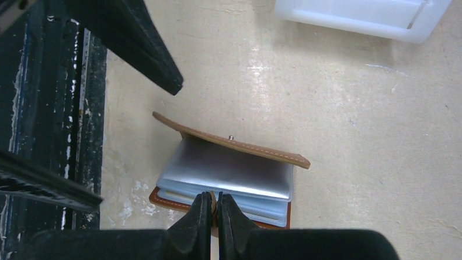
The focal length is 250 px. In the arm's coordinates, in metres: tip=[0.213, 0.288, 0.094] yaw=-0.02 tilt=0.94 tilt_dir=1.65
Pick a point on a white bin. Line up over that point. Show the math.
White bin: at (399, 20)
Where the gripper would land: (229, 184)
Error right in the picture ≈ 0.136 m
Error up in the picture ≈ 0.125 m
Picture right, in the arm's axes = (cos(yaw), sin(yaw)) = (cos(-0.02), sin(-0.02)) = (1.000, -0.020)
Picture up, in the arm's axes = (-sin(yaw), cos(yaw)) = (0.020, 1.000)
Move = error right × picture right + error up × picture up = 0.136 × (1.000, -0.020) + 0.125 × (0.020, 1.000) = (0.139, 0.122) m
New position = tip + move = (0.213, 0.288) + (0.139, 0.122) = (0.352, 0.410) m
Length of the move = √(0.139² + 0.122²) = 0.185 m
Lined up before the move (within 0.02 m)? 0.185 ≥ 0.02, so no
